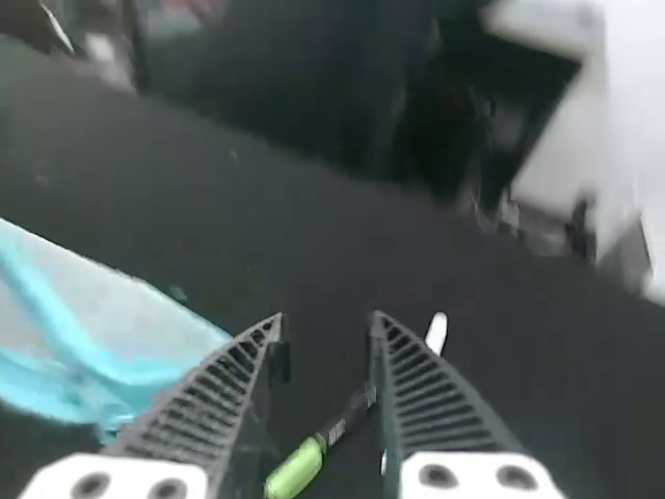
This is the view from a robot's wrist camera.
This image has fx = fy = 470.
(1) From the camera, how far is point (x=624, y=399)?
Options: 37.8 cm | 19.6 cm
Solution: 37.8 cm
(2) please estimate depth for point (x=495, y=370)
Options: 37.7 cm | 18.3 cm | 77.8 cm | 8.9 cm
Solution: 37.7 cm
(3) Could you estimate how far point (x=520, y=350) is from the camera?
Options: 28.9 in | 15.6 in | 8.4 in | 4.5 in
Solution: 15.6 in
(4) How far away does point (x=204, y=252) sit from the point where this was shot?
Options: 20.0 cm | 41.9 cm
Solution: 41.9 cm
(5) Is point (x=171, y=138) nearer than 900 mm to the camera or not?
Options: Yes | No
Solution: Yes
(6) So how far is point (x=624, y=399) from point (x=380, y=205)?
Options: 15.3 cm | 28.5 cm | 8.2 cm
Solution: 28.5 cm
